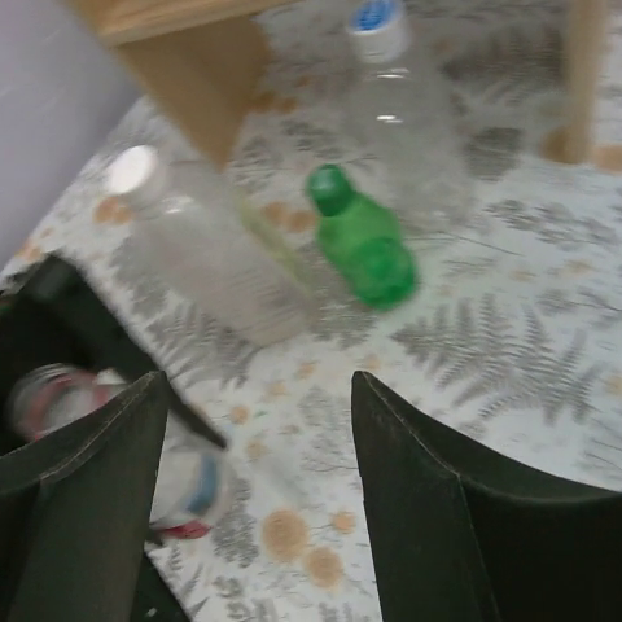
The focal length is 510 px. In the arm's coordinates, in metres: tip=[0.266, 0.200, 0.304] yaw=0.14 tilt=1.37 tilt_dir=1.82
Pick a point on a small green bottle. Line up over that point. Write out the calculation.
Small green bottle: pixel (359, 232)
Spot straight below the gripper: (444, 498)
Gap right in the image ~ -0.011 m
Gap up in the image ~ 0.166 m
Image right, in the arm's axes = (cos(yaw), sin(yaw)) = (cos(0.14), sin(0.14)) = (0.990, 0.140)
Image up, in the arm's axes = (-sin(yaw), cos(yaw)) = (-0.140, 0.990)
Move = gap right * image right + gap up * image up = -0.011 * (0.990, 0.140) + 0.166 * (-0.140, 0.990) = (-0.034, 0.163) m
Goal = tip + move = (0.266, 0.200) + (-0.034, 0.163) = (0.232, 0.363) m
Length of the move = sqrt((-0.034)**2 + 0.163**2) = 0.167 m
Lined up to begin with (within 0.02 m)? 0.167 >= 0.02, so no
